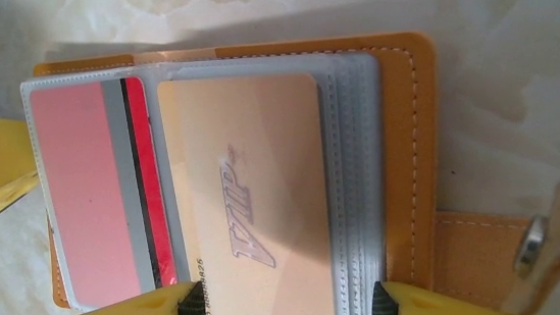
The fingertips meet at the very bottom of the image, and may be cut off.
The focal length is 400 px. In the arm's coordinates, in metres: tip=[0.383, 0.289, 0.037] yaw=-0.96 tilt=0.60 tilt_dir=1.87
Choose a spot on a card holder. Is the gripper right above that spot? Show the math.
Card holder: pixel (414, 156)
Spot straight below the gripper: (311, 279)
Gap right in the image ~ 0.021 m
Gap up in the image ~ 0.033 m
Image right, in the arm's axes = (cos(yaw), sin(yaw)) = (cos(-0.96), sin(-0.96)) = (0.574, -0.819)
Image up, in the arm's axes = (-sin(yaw), cos(yaw)) = (0.819, 0.574)
Move = gap right * image right + gap up * image up = 0.021 * (0.574, -0.819) + 0.033 * (0.819, 0.574) = (0.039, 0.002) m
Target = tip + move = (0.383, 0.289) + (0.039, 0.002) = (0.422, 0.291) m
Distance to move = sqrt(0.039**2 + 0.002**2) = 0.039 m
Lined up (within 0.02 m)? 0.039 >= 0.02, so no
